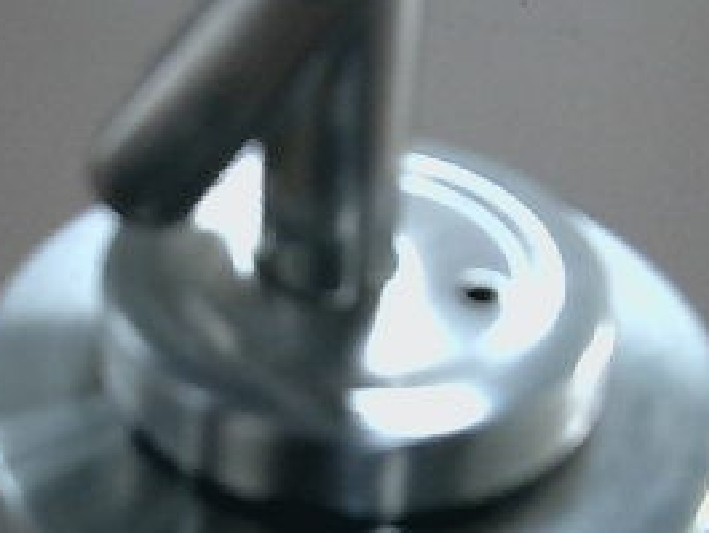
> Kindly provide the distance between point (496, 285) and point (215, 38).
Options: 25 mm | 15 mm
25 mm
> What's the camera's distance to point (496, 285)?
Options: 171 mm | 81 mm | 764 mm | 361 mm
81 mm
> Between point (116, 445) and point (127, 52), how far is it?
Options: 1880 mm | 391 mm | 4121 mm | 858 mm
391 mm
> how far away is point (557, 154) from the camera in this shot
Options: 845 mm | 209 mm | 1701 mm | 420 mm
420 mm
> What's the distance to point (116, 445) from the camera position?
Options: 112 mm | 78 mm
78 mm
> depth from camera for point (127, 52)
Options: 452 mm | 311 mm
452 mm
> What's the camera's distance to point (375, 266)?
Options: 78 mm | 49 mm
78 mm
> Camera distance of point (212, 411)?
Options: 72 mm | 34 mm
72 mm
